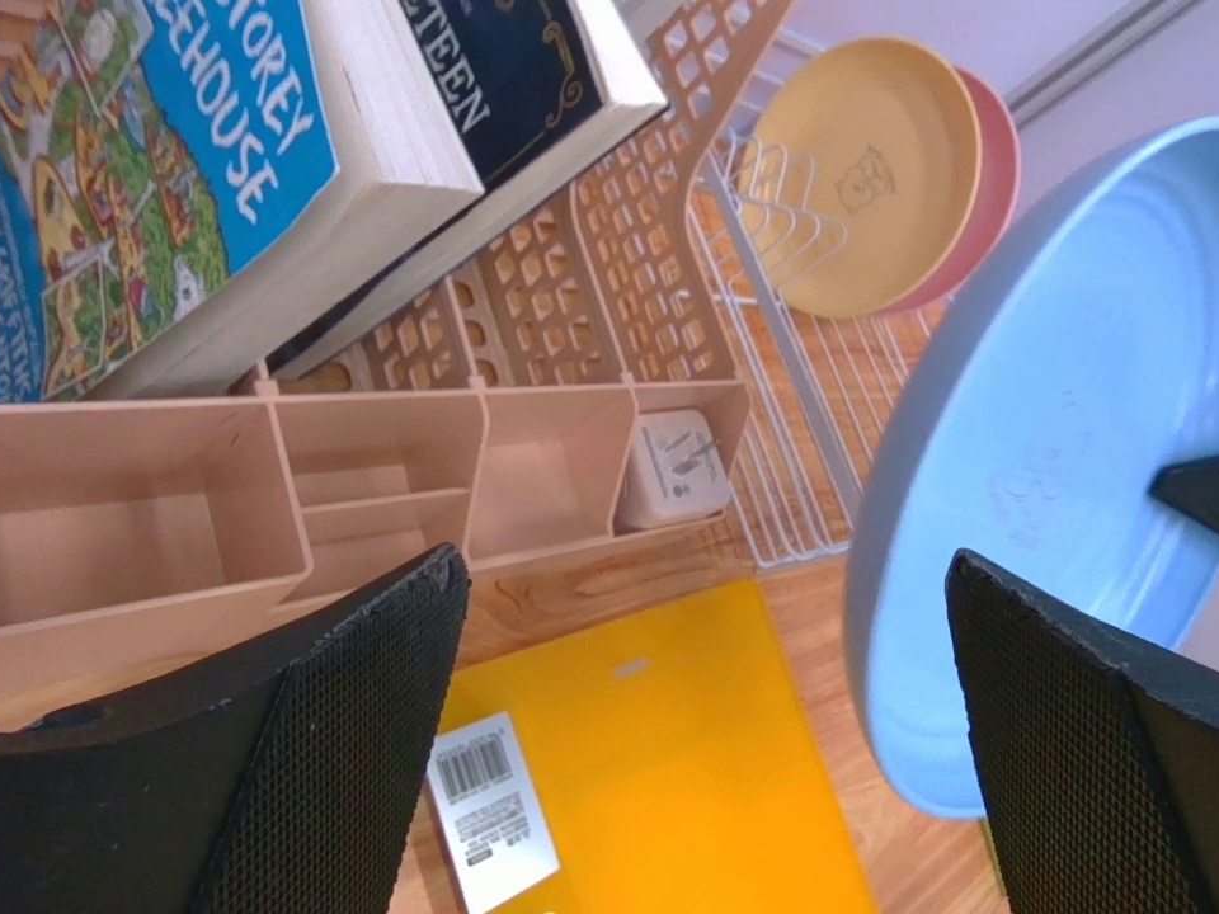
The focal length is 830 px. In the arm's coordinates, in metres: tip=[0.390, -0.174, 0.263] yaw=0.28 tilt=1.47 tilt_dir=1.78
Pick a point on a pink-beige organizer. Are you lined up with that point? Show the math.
Pink-beige organizer: at (132, 514)
Going straight down, the gripper lands at: (307, 780)
Gap right in the image ≈ -0.086 m
Gap up in the image ≈ 0.085 m
Image right, in the arm's axes = (cos(yaw), sin(yaw)) = (cos(0.28), sin(0.28)) = (0.961, 0.276)
Image up, in the arm's axes = (-sin(yaw), cos(yaw)) = (-0.276, 0.961)
Move = gap right × image right + gap up × image up = -0.086 × (0.961, 0.276) + 0.085 × (-0.276, 0.961) = (-0.106, 0.058) m
Target = tip + move = (0.390, -0.174) + (-0.106, 0.058) = (0.284, -0.116) m
Length of the move = √((-0.106)² + 0.058²) = 0.121 m
Lined up (within 0.02 m)? 0.121 ≥ 0.02, so no
